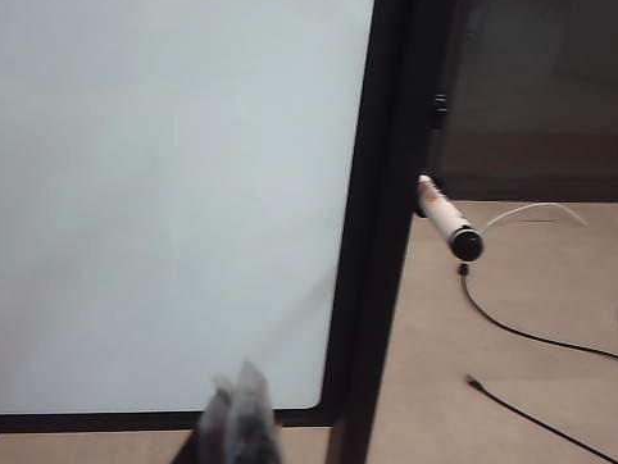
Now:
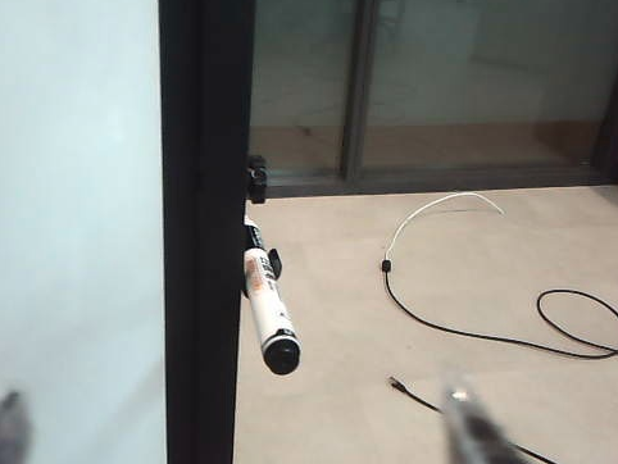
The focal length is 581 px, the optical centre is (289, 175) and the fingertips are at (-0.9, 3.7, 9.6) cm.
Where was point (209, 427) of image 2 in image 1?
[365, 334]
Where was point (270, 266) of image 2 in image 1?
[439, 188]
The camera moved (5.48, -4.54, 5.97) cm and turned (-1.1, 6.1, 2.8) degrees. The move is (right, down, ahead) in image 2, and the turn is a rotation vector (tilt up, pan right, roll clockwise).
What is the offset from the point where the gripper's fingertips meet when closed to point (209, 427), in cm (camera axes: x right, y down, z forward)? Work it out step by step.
Same point in image 1: (365, 334)
Lens distortion: small
Corrected for the turn = (365, 334) rotated by (1.1, -6.1, -2.8) degrees = (310, 318)
Parallax in y = 318 - 427 = -109 px
Pixels from centre = 318 - 175 = 143 px
Depth = (focal length * move down - pixels from centre * move ahead) / parallax = (581 * (-4.54) - 143 * 5.97) / (-109) = (-2637.74 - 853.71) / (-109) = -3491.45 / (-109) = 32.0 cm
Right of the camera = (x - centre x) * depth / focal length = (209 - 289) * 32.0 / 581 = -4.4 cm
Down from the camera = (y - centre y) * depth / focal length = (427 - 175) * 32.0 / 581 = 13.9 cm
From the fingertips = (right, down, depth) - fingertips = (-4.4, 13.9, 32.0) - (-0.9, 3.7, 9.6) = (-3.5, 10.2, 22.4) cm
If I closed now, would that point be between the fingertips? no
